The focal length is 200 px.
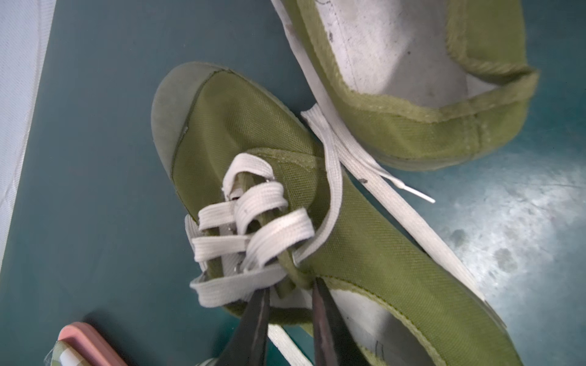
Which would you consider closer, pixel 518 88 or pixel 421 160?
pixel 518 88

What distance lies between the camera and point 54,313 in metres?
0.271

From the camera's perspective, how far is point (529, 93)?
66 mm

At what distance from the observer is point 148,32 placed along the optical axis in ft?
0.591

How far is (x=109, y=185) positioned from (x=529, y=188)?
0.340 meters

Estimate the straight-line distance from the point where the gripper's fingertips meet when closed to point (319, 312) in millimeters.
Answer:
19

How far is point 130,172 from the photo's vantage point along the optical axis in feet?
0.668

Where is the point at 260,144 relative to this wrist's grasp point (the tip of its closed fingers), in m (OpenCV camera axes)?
(-0.018, -0.069, 0.026)

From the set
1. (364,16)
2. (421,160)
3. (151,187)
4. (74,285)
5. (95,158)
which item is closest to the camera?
(421,160)

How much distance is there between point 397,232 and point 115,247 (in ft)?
0.901

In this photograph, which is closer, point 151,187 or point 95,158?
point 151,187

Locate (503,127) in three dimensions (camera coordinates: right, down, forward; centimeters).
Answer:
(7.4, -1.6, 7.1)

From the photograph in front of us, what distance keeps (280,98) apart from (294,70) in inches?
0.81

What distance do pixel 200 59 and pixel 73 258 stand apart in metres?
0.273

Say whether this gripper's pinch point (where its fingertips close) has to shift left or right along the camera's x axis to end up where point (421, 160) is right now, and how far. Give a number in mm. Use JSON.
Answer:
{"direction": "right", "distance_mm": 57}

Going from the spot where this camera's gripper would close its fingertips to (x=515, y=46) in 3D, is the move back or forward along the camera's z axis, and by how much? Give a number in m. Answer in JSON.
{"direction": "back", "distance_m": 0.021}

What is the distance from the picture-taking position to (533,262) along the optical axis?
4.65 inches

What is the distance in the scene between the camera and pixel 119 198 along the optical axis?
0.212 metres

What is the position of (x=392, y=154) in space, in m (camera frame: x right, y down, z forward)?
(0.046, -0.010, 0.093)

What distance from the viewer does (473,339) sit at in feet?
0.339

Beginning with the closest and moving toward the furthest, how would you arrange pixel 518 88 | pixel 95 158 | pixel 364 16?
1. pixel 518 88
2. pixel 364 16
3. pixel 95 158

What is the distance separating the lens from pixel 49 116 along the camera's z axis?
0.760ft

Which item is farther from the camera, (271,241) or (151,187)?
(151,187)

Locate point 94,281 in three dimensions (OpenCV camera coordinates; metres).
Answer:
(-0.228, 0.113, 0.238)

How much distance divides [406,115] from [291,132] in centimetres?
6.0

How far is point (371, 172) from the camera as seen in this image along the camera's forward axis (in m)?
0.133

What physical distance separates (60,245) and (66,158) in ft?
0.342
